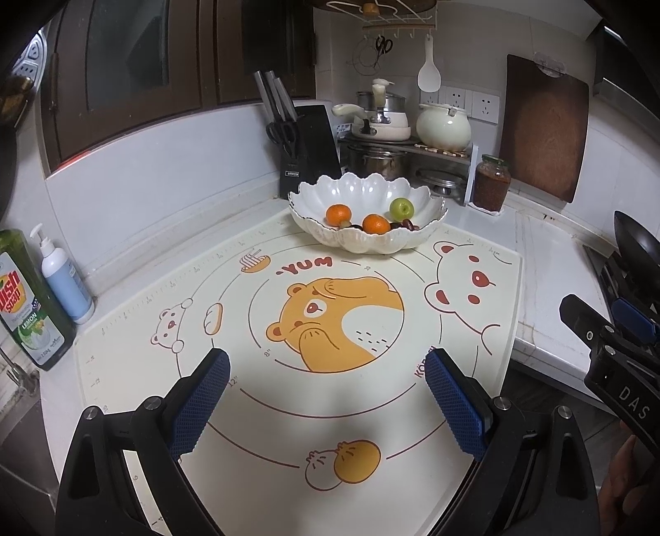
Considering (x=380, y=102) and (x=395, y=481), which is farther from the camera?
(x=380, y=102)

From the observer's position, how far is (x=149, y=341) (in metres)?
0.270

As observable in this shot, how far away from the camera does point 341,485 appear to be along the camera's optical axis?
15.6 centimetres

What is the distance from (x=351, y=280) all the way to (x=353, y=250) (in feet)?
0.146

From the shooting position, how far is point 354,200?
21.06 inches

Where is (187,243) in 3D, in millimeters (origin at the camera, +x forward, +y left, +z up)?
(463, 287, 76)

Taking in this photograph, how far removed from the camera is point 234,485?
0.151 meters

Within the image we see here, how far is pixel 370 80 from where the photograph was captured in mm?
609

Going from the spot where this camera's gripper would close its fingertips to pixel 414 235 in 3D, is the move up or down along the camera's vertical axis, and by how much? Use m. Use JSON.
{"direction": "up", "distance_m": 0.099}

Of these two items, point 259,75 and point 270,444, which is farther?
point 259,75

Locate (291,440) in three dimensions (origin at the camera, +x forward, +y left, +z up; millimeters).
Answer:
(189, 31, -141)

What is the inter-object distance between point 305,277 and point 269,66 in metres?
0.614

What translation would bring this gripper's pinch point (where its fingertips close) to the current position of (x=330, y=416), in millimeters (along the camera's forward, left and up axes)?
(77, -3, -89)

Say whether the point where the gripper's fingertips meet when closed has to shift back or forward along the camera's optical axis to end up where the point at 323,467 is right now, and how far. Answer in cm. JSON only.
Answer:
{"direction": "forward", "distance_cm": 3.9}

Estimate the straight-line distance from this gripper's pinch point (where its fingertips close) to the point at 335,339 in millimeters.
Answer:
151

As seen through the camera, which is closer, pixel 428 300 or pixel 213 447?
pixel 213 447

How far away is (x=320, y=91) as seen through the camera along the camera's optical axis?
0.658 meters

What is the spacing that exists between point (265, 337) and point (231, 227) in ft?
1.018

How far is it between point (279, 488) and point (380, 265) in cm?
32.4

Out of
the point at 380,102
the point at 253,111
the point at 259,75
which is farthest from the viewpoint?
the point at 380,102

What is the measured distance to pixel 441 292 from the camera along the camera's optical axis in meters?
0.332

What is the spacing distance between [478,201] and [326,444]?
665mm

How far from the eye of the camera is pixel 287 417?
20.7cm

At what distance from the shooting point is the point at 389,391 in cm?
22.5

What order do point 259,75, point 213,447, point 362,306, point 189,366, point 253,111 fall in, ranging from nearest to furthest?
point 213,447 < point 189,366 < point 362,306 < point 259,75 < point 253,111

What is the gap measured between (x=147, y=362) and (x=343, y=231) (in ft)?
1.015

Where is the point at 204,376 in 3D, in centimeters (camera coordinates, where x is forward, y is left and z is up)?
(8.5, 4.7, -3.7)
